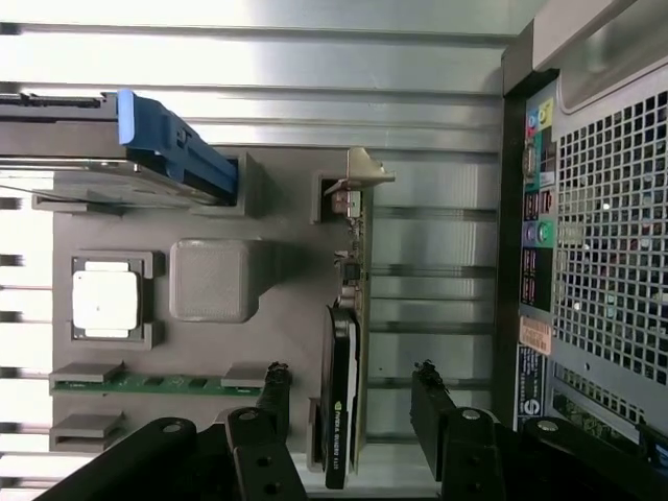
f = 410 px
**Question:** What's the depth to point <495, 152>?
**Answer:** I'd estimate 11.1 inches.

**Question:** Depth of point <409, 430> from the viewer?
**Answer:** 11.4 inches, roughly.

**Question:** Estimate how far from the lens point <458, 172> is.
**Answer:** It's about 11.2 inches away.

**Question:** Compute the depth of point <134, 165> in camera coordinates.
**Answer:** 5.3 inches.

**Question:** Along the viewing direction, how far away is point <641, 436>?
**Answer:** 6.4 inches or so.

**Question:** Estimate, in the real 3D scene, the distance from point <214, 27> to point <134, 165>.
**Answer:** The distance is about 7.7 inches.

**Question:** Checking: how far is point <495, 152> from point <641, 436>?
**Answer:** Looks like 7.4 inches.

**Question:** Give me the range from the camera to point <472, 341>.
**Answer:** 11.3 inches or so.

